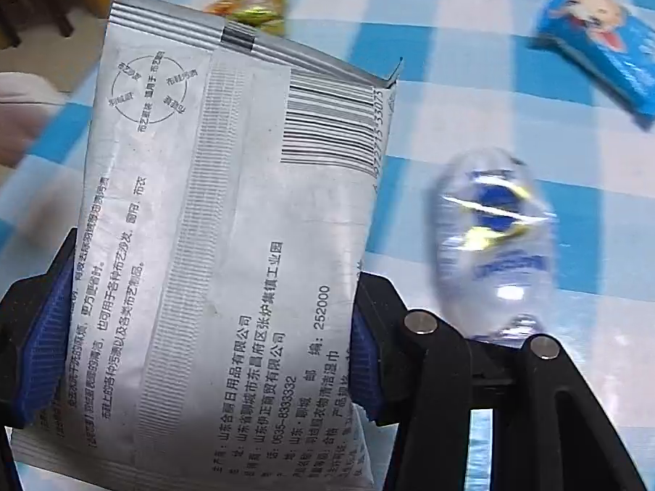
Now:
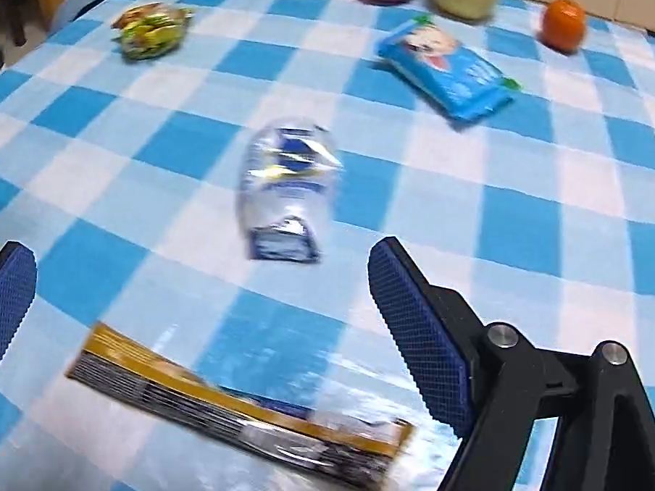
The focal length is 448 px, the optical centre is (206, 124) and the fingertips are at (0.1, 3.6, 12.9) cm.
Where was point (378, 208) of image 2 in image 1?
[593, 261]
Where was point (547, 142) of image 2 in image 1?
out of view
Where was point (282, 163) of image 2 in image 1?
[484, 223]
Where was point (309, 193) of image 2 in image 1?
[532, 272]
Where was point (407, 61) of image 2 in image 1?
[577, 40]
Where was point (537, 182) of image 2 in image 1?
out of view
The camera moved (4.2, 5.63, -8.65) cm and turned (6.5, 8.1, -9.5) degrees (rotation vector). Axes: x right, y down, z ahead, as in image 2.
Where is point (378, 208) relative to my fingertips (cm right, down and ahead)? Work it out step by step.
Match in image 1: (593, 261)
Lens distortion: too large to triangulate
Depth by eye ≈ 23.8 cm
Right of the camera ≈ 9.8 cm
Down from the camera ≈ 4.8 cm
Offset = (right, down, depth) - fingertips = (9.8, 4.8, 23.8) - (0.1, 3.6, 12.9) = (9.7, 1.2, 10.9) cm
If I closed now, would that point be between the fingertips? no
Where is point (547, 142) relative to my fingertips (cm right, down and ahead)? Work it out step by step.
Match in image 1: out of view, so can't triangulate
Depth by eye ≈ 24.8 cm
Right of the camera ≈ 24.1 cm
Down from the camera ≈ 1.3 cm
Offset = (right, down, depth) - fingertips = (24.1, 1.3, 24.8) - (0.1, 3.6, 12.9) = (24.0, -2.3, 11.9) cm
If I closed now, would that point be between the fingertips? no
